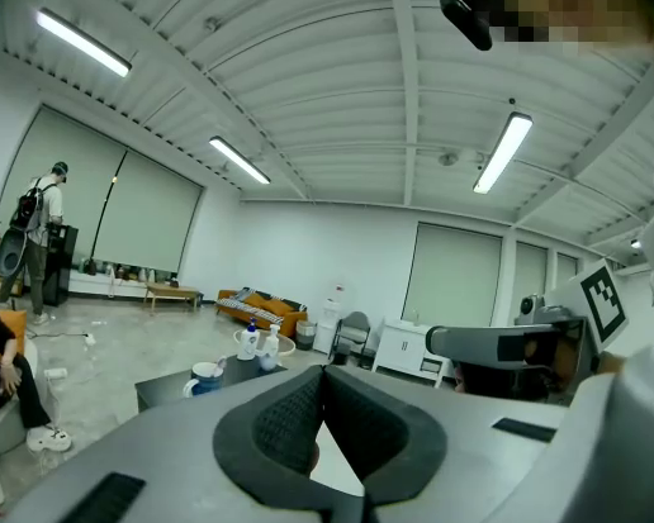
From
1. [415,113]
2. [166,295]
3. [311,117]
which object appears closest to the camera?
[415,113]

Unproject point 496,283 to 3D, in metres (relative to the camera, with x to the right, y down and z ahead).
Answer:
(3.009, 0.338, 2.786)

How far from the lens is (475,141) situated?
5.346 ft

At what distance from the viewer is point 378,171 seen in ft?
9.182

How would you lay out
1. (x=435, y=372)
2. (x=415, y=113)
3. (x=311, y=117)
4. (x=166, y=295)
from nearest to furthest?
(x=415, y=113) < (x=311, y=117) < (x=435, y=372) < (x=166, y=295)

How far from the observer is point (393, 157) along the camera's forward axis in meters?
2.391

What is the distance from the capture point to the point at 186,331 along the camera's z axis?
233.4 centimetres

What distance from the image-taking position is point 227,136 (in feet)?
8.109

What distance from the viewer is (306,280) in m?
3.761

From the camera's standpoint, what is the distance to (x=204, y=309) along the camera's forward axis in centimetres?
363.5

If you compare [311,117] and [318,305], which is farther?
[318,305]

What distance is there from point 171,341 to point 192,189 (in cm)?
321.9

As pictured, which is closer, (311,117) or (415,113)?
(415,113)

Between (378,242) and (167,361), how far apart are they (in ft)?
11.604

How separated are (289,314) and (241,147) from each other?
9.508ft

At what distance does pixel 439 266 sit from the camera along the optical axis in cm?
314.7

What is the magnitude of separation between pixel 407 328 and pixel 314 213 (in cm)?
282.4

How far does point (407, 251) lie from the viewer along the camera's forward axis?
10.729 feet

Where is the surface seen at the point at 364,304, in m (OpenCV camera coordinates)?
(0.665, 0.760, 3.314)

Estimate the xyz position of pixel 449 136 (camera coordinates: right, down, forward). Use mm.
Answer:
(1340, -1392, 1726)

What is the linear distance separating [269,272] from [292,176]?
2.043 meters

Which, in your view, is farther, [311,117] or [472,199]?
[472,199]

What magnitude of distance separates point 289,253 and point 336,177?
178.3 centimetres
